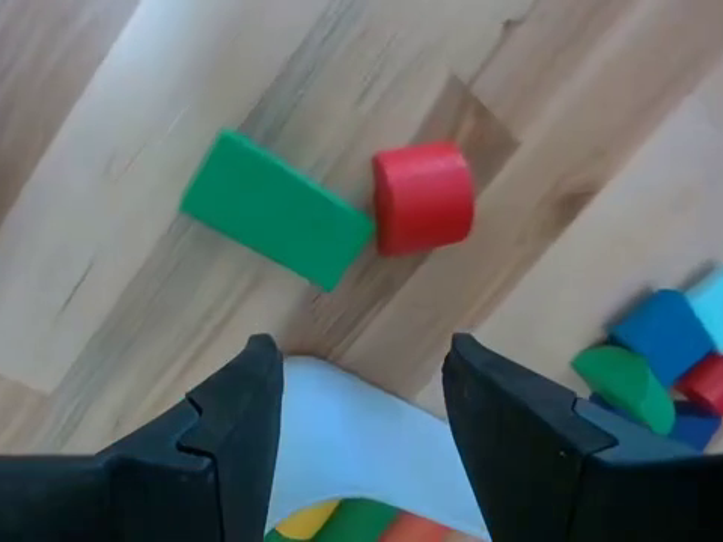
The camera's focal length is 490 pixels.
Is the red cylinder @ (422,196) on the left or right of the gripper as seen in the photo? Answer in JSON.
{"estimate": "right"}

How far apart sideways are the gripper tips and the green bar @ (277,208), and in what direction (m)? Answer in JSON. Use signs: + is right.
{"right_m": -0.023}

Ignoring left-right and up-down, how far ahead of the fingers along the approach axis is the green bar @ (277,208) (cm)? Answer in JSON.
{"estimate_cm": 5.9}

